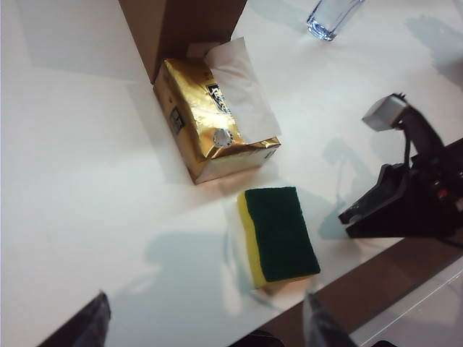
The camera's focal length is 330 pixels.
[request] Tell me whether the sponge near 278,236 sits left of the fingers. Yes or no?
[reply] No
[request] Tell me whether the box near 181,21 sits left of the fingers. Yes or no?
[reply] Yes
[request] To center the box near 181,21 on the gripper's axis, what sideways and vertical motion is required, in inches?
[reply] Left 2.0 in, up 2.1 in
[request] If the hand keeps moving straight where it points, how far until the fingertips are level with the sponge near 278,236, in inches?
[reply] Approx. 8.6 in
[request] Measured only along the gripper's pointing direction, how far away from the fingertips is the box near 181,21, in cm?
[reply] Approx. 30.9 cm
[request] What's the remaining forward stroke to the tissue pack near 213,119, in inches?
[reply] Approx. 10.6 in
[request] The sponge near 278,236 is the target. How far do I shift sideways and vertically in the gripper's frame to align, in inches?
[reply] Right 2.1 in, down 6.1 in
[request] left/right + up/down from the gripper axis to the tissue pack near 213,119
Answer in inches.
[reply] Left 0.7 in, down 1.5 in
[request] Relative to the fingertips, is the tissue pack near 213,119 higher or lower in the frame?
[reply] Higher
